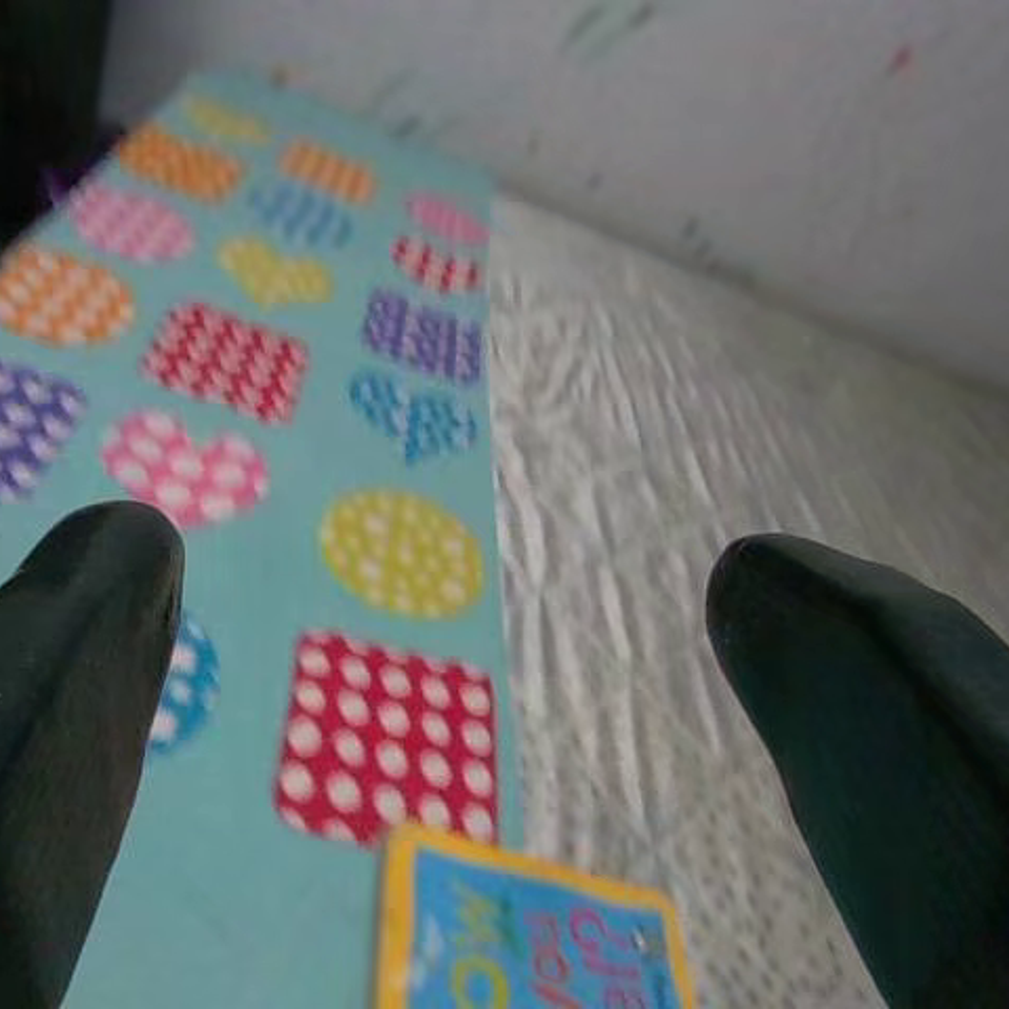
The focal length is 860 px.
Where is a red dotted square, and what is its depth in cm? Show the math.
Location: (392, 730)
Edge pixels: (285, 729), (494, 763)
Span in pixels = √((494 - 285)² + (763 - 729)²) = 212 px
Actual span ≈ 13.4 cm
Distance from the camera = focal length × actual span / span in pixels = 860 × 13.4 / 212 = 54.4 cm
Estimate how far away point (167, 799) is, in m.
0.444
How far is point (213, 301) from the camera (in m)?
0.814
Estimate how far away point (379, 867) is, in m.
0.457
